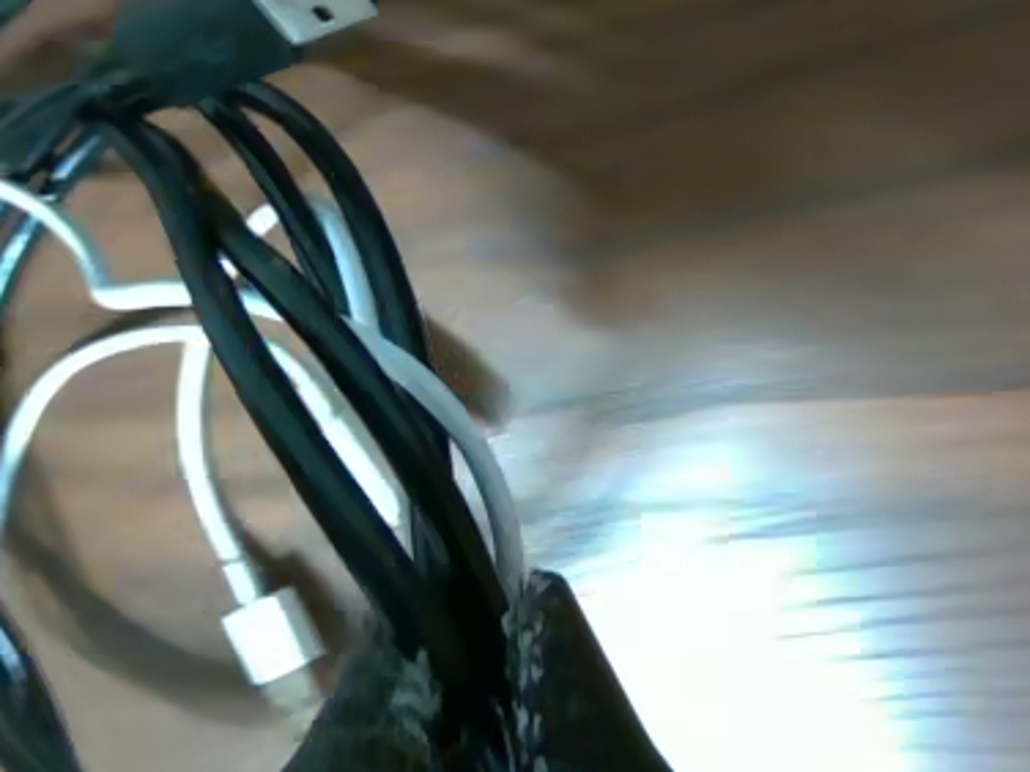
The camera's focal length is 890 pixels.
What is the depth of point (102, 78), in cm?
12.8
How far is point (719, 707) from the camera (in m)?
0.14
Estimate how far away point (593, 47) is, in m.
0.12
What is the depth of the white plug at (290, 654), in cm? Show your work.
True size: about 1.5 cm
Opposite edges: (248, 675), (319, 640)
Size in pixels = sqrt((319 - 248)^2 + (675 - 640)^2) = 79 px
Distance from the camera = focal length * true size / size in pixels = 890 * 1.5 / 79 = 16.9 cm
